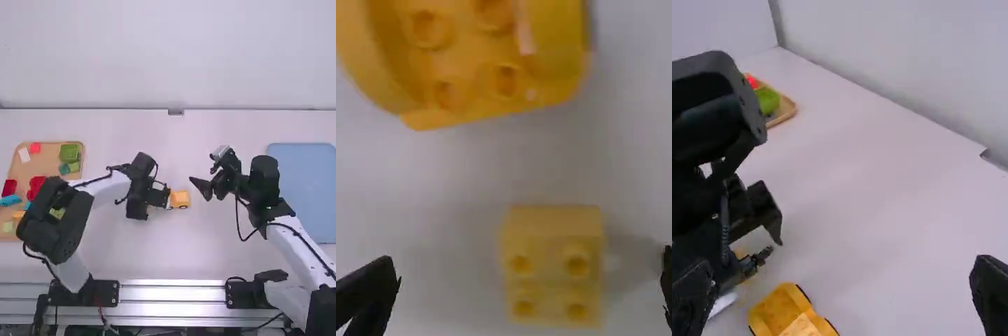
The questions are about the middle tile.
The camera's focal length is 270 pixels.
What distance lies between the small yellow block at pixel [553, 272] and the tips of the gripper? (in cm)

1.4

